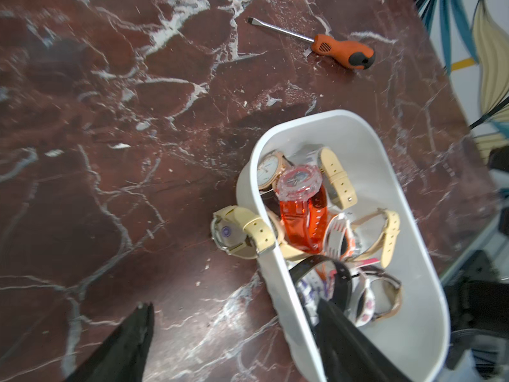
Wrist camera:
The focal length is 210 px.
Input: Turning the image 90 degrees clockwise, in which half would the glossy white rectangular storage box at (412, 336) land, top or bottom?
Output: bottom
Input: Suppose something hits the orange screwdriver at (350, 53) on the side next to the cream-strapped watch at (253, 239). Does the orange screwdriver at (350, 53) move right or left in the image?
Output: right
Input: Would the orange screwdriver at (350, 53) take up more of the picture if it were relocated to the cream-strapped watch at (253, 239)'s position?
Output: yes
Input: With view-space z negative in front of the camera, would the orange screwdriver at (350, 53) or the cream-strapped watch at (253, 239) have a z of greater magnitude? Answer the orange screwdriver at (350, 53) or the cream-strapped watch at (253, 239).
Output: the orange screwdriver
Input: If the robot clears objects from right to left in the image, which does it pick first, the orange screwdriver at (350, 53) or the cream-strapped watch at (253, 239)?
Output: the orange screwdriver
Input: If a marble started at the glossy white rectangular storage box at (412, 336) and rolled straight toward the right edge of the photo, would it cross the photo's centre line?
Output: no
